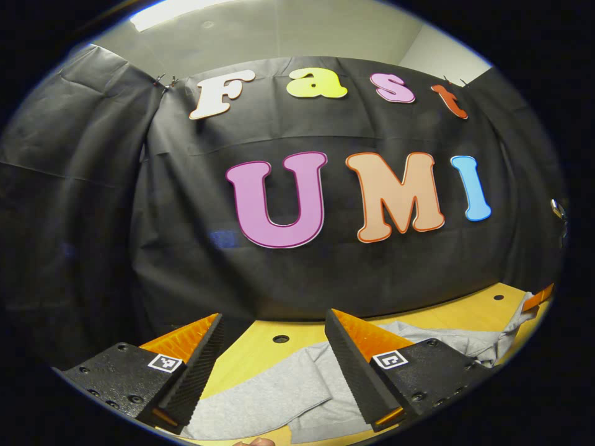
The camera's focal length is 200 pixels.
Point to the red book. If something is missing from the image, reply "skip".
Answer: skip
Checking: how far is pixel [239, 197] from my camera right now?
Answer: 23.8 inches.
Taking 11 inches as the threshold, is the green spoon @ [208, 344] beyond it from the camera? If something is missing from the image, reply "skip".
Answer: skip
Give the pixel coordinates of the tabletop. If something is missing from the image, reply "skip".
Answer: [281, 339]
